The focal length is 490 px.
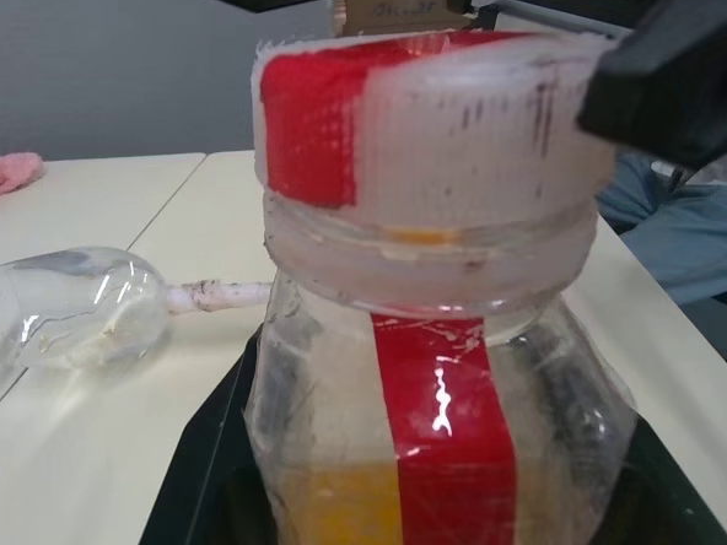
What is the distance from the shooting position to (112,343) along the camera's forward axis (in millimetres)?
271

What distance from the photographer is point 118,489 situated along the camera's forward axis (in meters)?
0.209

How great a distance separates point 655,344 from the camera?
0.879 feet

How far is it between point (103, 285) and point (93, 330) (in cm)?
2.6

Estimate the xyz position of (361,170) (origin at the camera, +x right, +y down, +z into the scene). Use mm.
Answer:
(0, -13, 62)

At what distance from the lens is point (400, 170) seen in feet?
0.202

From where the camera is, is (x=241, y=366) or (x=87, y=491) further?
(x=87, y=491)

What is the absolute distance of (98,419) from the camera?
0.245 metres

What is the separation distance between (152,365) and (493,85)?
0.881ft

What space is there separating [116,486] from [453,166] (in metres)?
0.221

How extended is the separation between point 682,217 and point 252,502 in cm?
105.3

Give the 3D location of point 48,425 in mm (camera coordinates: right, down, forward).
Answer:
(-162, 79, 244)

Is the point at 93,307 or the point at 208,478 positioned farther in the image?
the point at 93,307

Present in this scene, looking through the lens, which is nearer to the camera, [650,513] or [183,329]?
[650,513]

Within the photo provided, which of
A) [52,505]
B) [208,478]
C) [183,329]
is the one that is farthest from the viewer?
[183,329]

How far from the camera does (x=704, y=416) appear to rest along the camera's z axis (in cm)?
22.5

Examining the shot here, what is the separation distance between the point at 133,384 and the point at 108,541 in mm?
91

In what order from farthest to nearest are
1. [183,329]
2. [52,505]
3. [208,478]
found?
[183,329] → [52,505] → [208,478]

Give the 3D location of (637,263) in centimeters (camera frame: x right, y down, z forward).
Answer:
(18.9, -0.6, 33.8)

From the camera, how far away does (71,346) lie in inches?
10.47

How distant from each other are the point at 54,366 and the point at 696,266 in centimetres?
100.2

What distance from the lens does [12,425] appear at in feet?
0.805

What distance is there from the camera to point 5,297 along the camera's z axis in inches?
10.79
